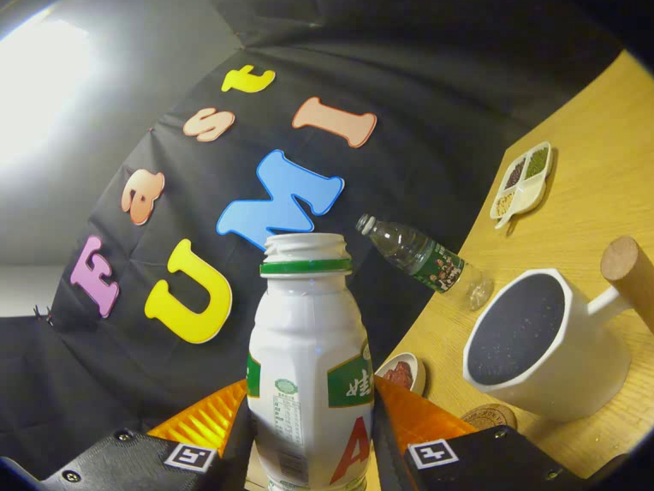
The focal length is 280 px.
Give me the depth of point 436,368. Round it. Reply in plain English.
Looking through the camera, point 436,368 is about 0.31 metres away.
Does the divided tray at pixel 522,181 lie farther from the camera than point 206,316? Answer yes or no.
no
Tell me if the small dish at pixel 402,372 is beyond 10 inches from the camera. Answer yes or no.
yes
